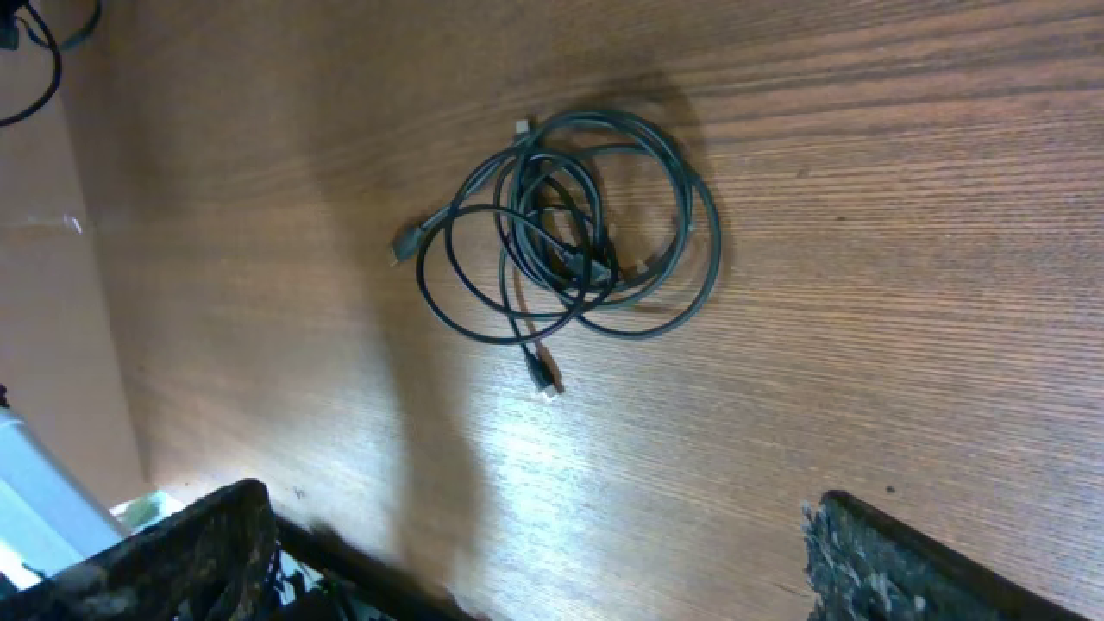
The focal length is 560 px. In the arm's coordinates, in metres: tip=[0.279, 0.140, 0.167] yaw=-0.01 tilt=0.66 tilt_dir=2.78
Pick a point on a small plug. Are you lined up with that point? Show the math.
Small plug: pixel (542, 376)
Going straight down, the gripper lands at: (797, 322)
Offset right in the picture ≈ -0.130 m
Offset up in the picture ≈ -0.050 m
Picture right, in the arm's axes = (cos(yaw), sin(yaw)) = (cos(-0.01), sin(-0.01)) = (1.000, -0.010)
Picture up, in the arm's axes = (-sin(yaw), cos(yaw)) = (0.010, 1.000)
Move = offset right × picture right + offset up × picture up = -0.130 × (1.000, -0.010) + (-0.050) × (0.010, 1.000) = (-0.131, -0.049) m
Goal = tip + move = (0.279, 0.140) + (-0.131, -0.049) = (0.148, 0.091) m
Length of the move = √((-0.131)² + (-0.049)²) = 0.140 m
Lined up (within 0.02 m)? 0.140 ≥ 0.02, so no
